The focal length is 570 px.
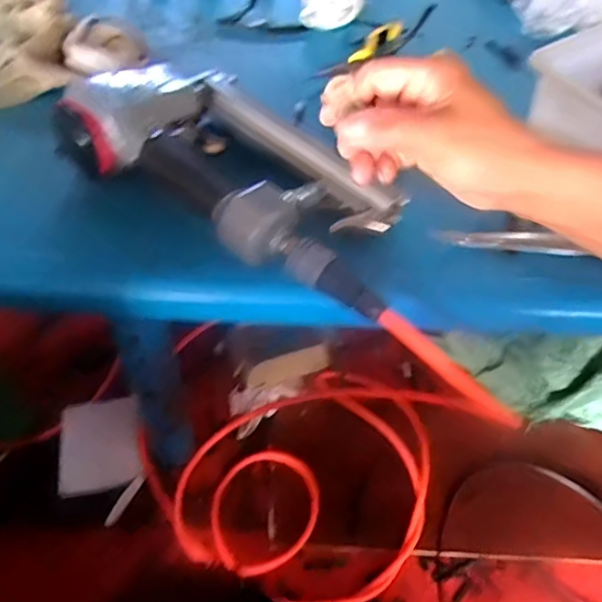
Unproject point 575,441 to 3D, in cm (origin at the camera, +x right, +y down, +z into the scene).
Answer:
(41.9, 21.6, 86.8)

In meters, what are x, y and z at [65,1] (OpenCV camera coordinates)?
(-0.258, -0.328, 0.622)

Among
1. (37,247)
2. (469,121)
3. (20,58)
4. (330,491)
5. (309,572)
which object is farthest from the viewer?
(330,491)

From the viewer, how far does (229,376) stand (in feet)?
2.876

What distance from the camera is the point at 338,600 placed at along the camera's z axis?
716 mm

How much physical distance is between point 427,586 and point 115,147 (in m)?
0.662

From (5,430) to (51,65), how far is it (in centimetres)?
58.7

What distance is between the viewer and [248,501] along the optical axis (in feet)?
2.619

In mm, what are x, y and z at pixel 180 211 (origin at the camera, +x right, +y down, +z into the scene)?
(-89, -66, 420)

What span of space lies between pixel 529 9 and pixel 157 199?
1.726 feet

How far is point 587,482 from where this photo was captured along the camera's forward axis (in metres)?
0.838

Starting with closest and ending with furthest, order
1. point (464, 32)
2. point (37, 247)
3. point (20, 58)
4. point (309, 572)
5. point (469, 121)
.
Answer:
1. point (469, 121)
2. point (37, 247)
3. point (20, 58)
4. point (464, 32)
5. point (309, 572)

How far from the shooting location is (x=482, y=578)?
0.760m

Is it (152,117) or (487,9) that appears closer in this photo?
(152,117)

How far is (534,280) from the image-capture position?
434 mm

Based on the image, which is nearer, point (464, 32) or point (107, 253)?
point (107, 253)

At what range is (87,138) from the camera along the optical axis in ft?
1.336

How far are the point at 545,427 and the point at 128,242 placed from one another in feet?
2.349

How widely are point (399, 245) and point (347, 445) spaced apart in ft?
1.635

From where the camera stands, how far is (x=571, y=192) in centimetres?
29.1

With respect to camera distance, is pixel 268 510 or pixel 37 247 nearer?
pixel 37 247

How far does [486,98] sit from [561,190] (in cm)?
6.2

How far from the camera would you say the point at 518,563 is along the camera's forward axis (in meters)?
0.774
